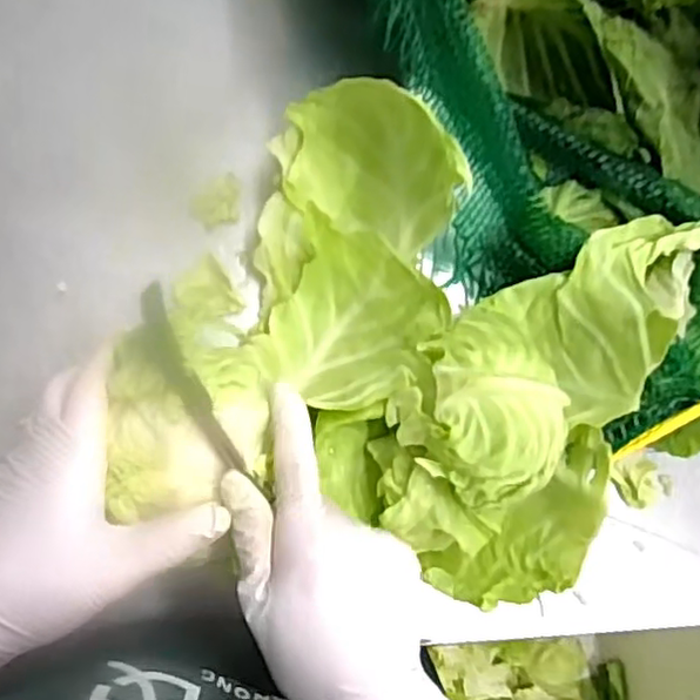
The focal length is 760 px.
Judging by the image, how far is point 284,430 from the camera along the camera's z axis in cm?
33.7

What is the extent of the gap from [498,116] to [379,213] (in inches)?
3.66

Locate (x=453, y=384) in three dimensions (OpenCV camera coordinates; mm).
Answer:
(49, 19, 391)

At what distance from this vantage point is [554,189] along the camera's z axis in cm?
47.3

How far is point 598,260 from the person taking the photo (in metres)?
0.431

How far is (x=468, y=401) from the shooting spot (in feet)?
1.269

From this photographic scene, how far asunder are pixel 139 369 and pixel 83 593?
3.86 inches

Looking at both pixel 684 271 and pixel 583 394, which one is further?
pixel 684 271

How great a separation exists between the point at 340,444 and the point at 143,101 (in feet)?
0.742

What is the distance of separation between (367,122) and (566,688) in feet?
3.604

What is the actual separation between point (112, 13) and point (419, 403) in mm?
287

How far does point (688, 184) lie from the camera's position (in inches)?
18.80

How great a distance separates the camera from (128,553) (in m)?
0.301

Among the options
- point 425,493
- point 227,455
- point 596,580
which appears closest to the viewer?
point 227,455

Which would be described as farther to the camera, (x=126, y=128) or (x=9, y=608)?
(x=126, y=128)

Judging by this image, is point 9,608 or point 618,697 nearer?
point 9,608

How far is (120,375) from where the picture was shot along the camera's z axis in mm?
332

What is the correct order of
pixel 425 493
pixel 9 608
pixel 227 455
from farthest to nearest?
pixel 425 493, pixel 227 455, pixel 9 608

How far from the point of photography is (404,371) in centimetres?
40.9

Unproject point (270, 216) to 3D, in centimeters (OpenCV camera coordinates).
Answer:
(-4.8, -7.4, 43.5)

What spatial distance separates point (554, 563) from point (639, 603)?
9.1cm

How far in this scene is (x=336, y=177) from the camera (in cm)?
45.1

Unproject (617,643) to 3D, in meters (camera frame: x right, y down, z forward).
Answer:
(0.420, 0.478, 1.263)
